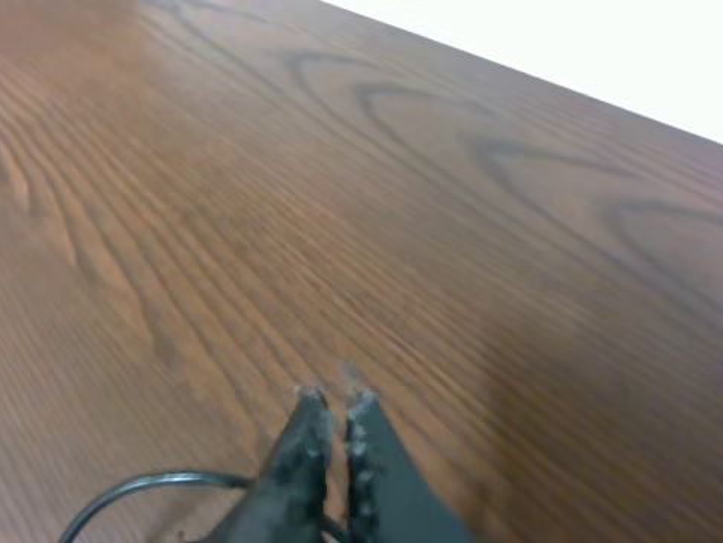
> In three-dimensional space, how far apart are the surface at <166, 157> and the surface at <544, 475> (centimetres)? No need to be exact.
31
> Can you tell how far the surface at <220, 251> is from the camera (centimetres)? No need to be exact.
29
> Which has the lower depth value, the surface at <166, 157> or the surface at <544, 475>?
surface at <544, 475>
